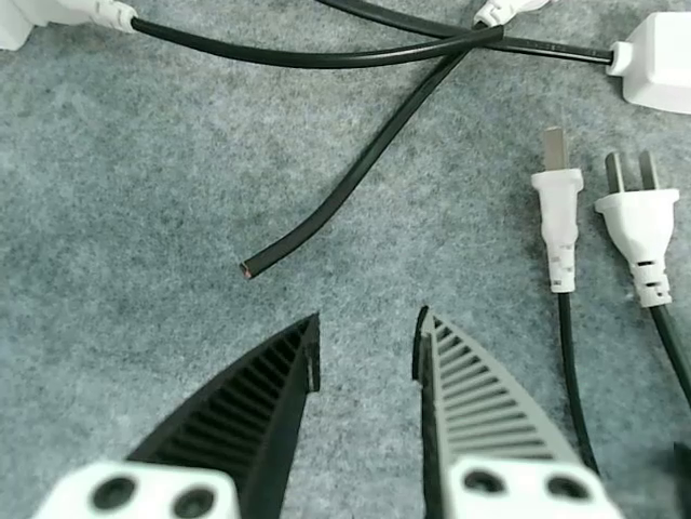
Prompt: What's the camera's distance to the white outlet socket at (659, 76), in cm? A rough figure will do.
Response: Looks like 16cm.

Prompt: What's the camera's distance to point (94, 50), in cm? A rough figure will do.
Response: Looks like 17cm.

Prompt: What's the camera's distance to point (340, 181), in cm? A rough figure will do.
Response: Looks like 17cm.

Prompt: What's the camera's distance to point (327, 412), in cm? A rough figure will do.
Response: Looks like 15cm.

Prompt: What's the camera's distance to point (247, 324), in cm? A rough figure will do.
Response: Looks like 16cm.

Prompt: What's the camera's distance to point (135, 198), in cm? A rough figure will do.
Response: Looks like 16cm.

